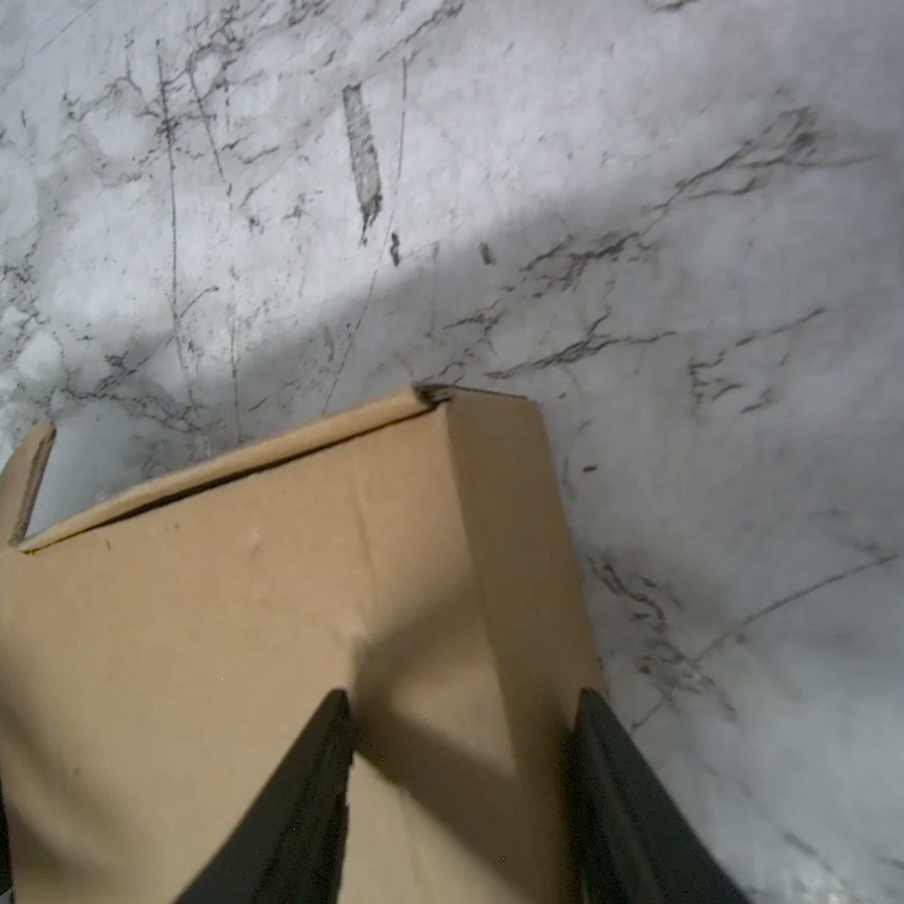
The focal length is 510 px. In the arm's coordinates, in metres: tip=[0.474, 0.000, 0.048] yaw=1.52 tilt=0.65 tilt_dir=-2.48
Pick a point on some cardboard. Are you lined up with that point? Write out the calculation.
Cardboard: pixel (361, 557)
Going straight down, the gripper lands at: (474, 727)
Error right in the picture ~ -0.018 m
Error up in the picture ~ 0.030 m
Picture right, in the arm's axes = (cos(yaw), sin(yaw)) = (cos(1.52), sin(1.52)) = (0.051, 0.999)
Picture up, in the arm's axes = (-sin(yaw), cos(yaw)) = (-0.999, 0.051)
Move = error right * picture right + error up * picture up = -0.018 * (0.051, 0.999) + 0.030 * (-0.999, 0.051) = (-0.031, -0.016) m
Goal = tip + move = (0.474, 0.000) + (-0.031, -0.016) = (0.443, -0.016) m
Distance to move = sqrt((-0.031)**2 + (-0.016)**2) = 0.035 m
Lined up (within 0.02 m)? 0.035 >= 0.02, so no
